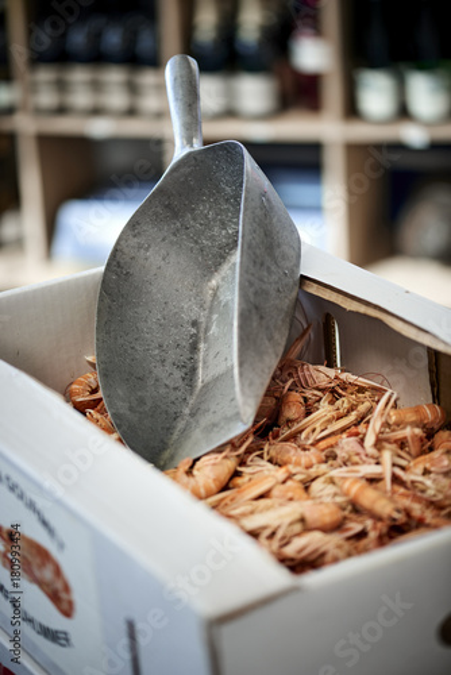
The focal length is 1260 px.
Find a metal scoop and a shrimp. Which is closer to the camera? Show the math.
Metal scoop: at (197, 294), depth ≈ 88.7 cm
Shrimp: at (293, 517), depth ≈ 72.3 cm
Comparison: 72.3 < 88.7
Closer: shrimp
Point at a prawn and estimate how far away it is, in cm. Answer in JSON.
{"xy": [209, 470], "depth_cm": 77.5}
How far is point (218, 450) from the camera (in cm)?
80.4
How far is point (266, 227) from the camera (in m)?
0.79
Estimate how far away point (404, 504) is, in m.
0.73
